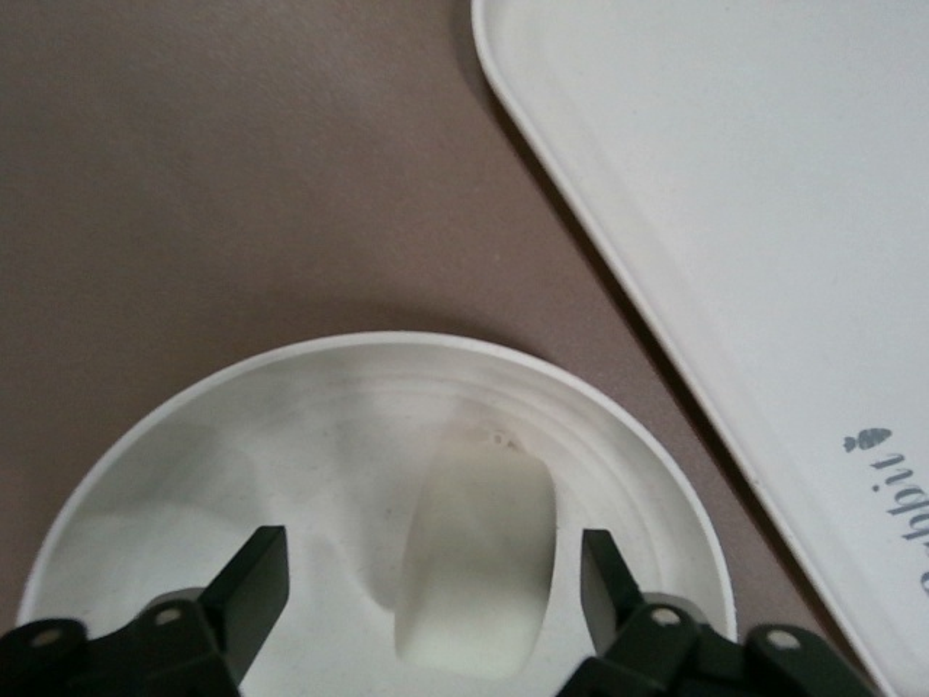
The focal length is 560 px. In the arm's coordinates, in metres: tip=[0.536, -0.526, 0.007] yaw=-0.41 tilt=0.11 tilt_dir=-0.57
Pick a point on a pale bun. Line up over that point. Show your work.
Pale bun: pixel (473, 567)
Going straight down, the gripper lands at: (433, 567)
Gap right in the picture ≈ 0.008 m
Gap up in the picture ≈ 0.014 m
Picture right, in the arm's axes = (cos(yaw), sin(yaw)) = (cos(-0.41), sin(-0.41)) = (0.917, -0.399)
Picture up, in the arm's axes = (-sin(yaw), cos(yaw)) = (0.399, 0.917)
Move = gap right * picture right + gap up * picture up = 0.008 * (0.917, -0.399) + 0.014 * (0.399, 0.917) = (0.013, 0.010) m
New position = tip + move = (0.536, -0.526) + (0.013, 0.010) = (0.549, -0.516) m
Length of the move = sqrt(0.013^2 + 0.010^2) = 0.016 m
Lined up to begin with (within 0.02 m)? 0.016 < 0.02, so yes
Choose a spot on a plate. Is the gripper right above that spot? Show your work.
Plate: pixel (218, 452)
Going straight down, the gripper lands at: (433, 567)
Gap right in the picture ≈ -0.059 m
Gap up in the picture ≈ 0.036 m
Picture right, in the arm's axes = (cos(yaw), sin(yaw)) = (cos(-0.41), sin(-0.41)) = (0.917, -0.399)
Picture up, in the arm's axes = (-sin(yaw), cos(yaw)) = (0.399, 0.917)
Move = gap right * picture right + gap up * picture up = -0.059 * (0.917, -0.399) + 0.036 * (0.399, 0.917) = (-0.040, 0.057) m
New position = tip + move = (0.536, -0.526) + (-0.040, 0.057) = (0.496, -0.469) m
Length of the move = sqrt((-0.040)^2 + 0.057^2) = 0.070 m
Lined up (within 0.02 m)? 0.070 >= 0.02, so no
